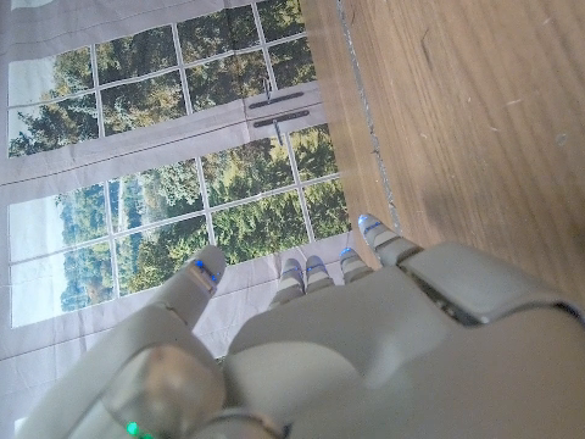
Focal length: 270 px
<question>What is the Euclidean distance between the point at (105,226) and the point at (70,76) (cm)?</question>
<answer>Around 35.6 cm.</answer>
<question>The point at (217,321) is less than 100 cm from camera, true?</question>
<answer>Yes.</answer>
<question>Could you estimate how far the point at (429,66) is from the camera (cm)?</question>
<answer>Approximately 17.4 cm.</answer>
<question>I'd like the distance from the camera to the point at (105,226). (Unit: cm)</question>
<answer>About 58.6 cm.</answer>
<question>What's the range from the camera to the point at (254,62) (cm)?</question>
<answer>Around 64.7 cm.</answer>
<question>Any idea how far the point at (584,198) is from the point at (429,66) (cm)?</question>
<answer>Approximately 11.8 cm.</answer>
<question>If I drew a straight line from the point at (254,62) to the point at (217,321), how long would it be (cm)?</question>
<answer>approx 52.8 cm</answer>
